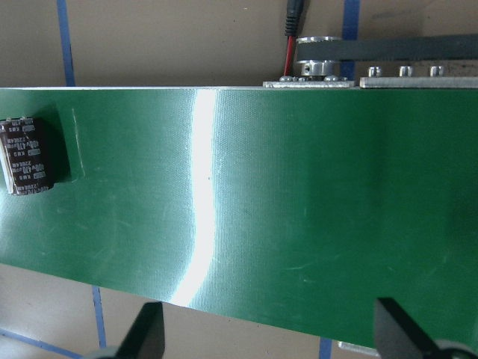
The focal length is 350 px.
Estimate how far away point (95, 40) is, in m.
0.30
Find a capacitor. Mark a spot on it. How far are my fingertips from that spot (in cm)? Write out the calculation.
Where the fingertips would meet: pixel (266, 307), depth ≈ 16.0 cm
Capacitor: pixel (24, 158), depth ≈ 24.0 cm
Forward = object depth - fingertip depth = 24.0 - 16.0 = 8.0 cm
Right of the fingertips ≈ -16.4 cm
Down from the fingertips ≈ -7.3 cm
Distance = sqrt(forward^2 + right^2 + down^2) = sqrt(8.0^2 + (-16.4)^2 + (-7.3)^2) = 19.7 cm
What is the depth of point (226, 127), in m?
0.21
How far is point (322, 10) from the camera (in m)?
0.23
